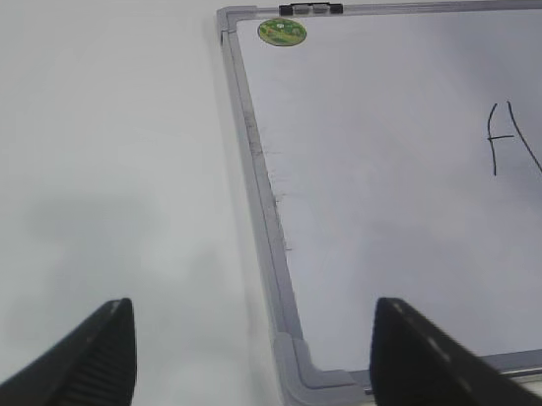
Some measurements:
Determine the axial distance between the fingertips and the board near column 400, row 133. In mm, please.

341 mm from the fingertips.

How far do I shift left or right to line up with the board in mm?

139 mm to the right.

